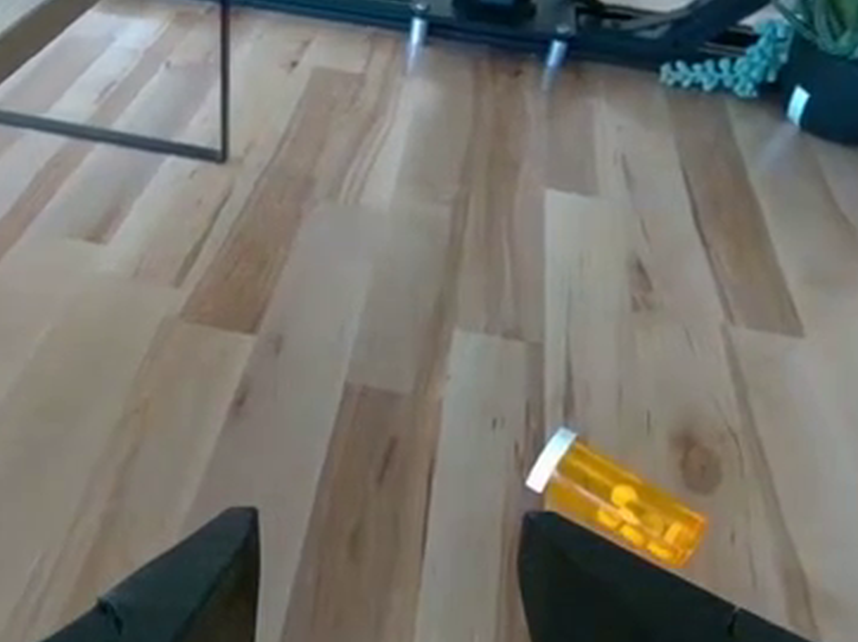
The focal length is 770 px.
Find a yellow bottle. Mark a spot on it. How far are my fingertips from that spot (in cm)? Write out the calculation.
Where the fingertips would meet: at (406, 548), depth ≈ 11.0 cm
Yellow bottle: at (596, 491), depth ≈ 29.4 cm
Ahead = object depth - fingertip depth = 29.4 - 11.0 = 18.4 cm
Right of the fingertips ≈ 9.0 cm
Down from the fingertips ≈ 1.1 cm
Total distance = √(ahead² + right² + down²) = √(18.4² + 9.0² + 1.1²) = 20.5 cm
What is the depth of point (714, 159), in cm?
50.5
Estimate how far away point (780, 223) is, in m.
0.459
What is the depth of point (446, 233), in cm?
42.4
